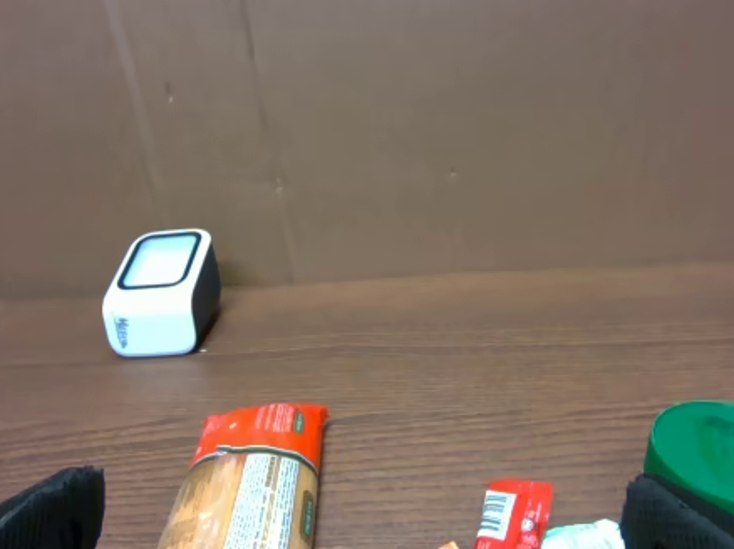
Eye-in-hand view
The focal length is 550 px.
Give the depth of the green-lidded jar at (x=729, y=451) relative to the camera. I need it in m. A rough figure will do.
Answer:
The camera is 0.23 meters from the green-lidded jar at (x=729, y=451).
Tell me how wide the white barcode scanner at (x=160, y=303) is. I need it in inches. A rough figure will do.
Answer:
I'd say 4 inches.
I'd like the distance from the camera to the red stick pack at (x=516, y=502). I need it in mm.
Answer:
Close to 274 millimeters.
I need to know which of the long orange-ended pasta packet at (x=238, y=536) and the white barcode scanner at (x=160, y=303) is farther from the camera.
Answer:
The farther one is the white barcode scanner.
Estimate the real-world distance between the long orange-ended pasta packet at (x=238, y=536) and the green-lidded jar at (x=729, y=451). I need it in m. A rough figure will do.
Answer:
roughly 0.23 meters
